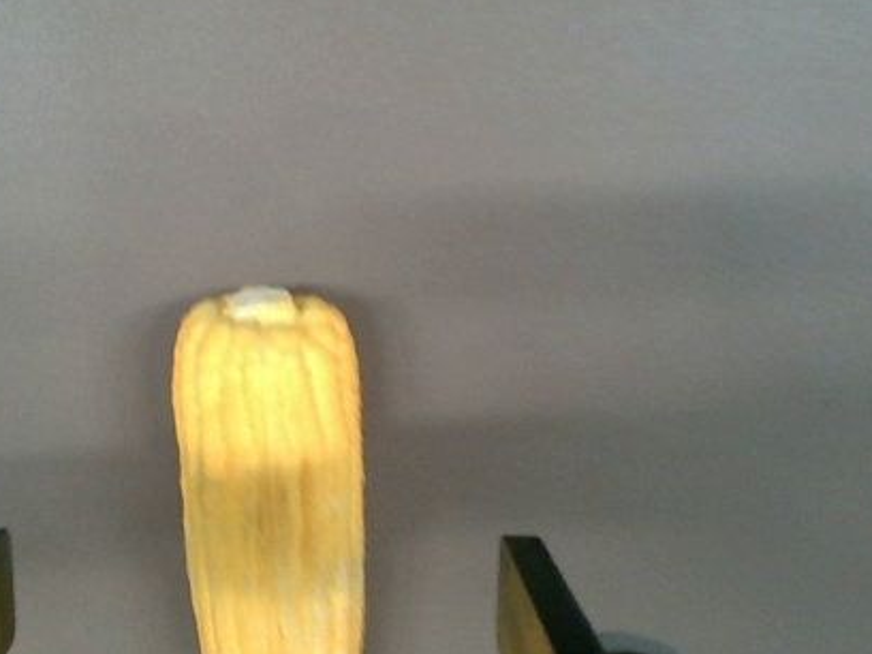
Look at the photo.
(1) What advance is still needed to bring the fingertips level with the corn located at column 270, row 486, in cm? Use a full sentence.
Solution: The remaining forward travel before the fingers are even with the corn located at column 270, row 486 is 4.7 cm.
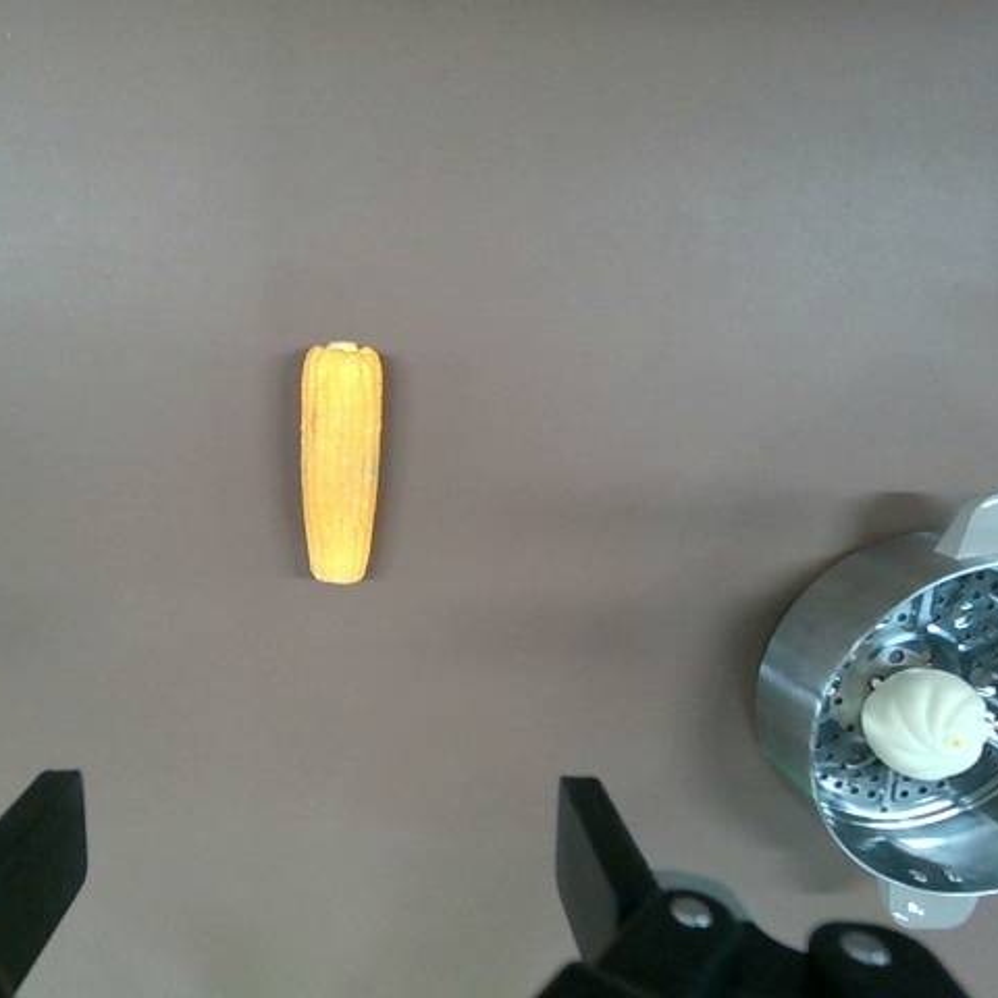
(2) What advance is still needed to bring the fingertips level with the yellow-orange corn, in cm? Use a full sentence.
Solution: The remaining forward travel before the fingers are even with the yellow-orange corn is 34.7 cm.
